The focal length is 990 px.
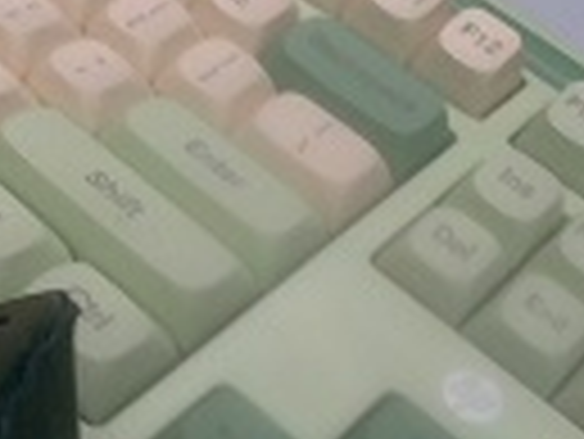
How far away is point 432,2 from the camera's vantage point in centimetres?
20.7

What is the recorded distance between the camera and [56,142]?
165 millimetres

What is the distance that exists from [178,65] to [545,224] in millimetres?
73

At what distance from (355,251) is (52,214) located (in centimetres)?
5.2

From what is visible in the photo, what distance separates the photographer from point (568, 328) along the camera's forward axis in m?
0.163

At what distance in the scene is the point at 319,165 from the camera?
0.577 feet

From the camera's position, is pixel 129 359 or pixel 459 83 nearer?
pixel 129 359

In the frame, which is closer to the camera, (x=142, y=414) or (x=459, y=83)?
(x=142, y=414)

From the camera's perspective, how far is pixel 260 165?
0.180 meters

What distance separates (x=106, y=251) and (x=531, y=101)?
0.100 meters

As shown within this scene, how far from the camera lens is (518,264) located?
0.576 ft

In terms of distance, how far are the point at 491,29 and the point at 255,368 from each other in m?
0.092

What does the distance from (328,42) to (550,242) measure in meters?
0.057

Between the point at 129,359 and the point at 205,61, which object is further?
the point at 205,61

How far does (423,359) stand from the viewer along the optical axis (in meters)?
0.160

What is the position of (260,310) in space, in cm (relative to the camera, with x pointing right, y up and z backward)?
(-0.5, -1.5, -16.0)

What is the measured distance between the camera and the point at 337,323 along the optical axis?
161 millimetres

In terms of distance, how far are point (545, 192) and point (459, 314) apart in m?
0.030

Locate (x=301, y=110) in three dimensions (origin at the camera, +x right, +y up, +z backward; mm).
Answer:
(2, 19, -183)

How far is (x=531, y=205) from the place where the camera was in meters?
0.177

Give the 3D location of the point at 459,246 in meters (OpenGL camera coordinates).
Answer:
(0.029, -0.005, -0.170)
